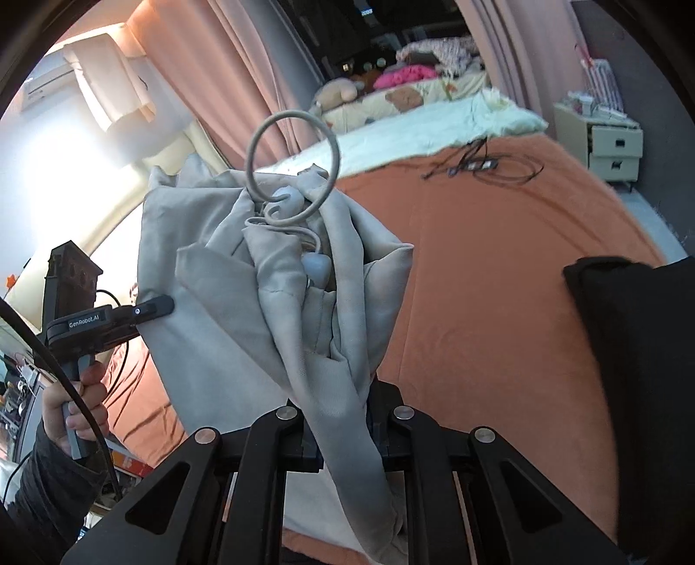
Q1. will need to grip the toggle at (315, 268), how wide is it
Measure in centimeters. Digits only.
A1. 1.1

